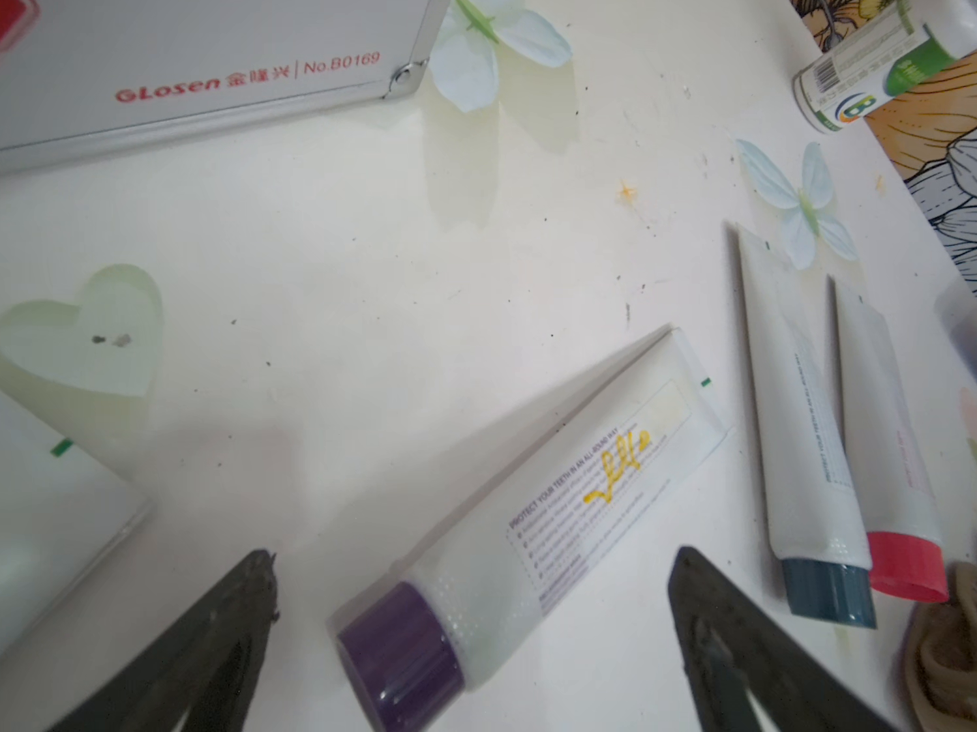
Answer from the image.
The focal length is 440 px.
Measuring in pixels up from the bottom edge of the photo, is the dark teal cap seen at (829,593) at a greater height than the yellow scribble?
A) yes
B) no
B)
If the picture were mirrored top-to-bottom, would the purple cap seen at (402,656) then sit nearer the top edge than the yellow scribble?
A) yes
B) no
A)
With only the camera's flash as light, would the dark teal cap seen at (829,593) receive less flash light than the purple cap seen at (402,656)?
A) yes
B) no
A)
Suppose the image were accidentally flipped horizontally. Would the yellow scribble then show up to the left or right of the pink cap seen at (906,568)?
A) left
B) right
B)
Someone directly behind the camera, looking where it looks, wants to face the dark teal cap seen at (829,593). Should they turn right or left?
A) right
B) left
A)
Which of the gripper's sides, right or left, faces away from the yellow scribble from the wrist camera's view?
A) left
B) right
A)
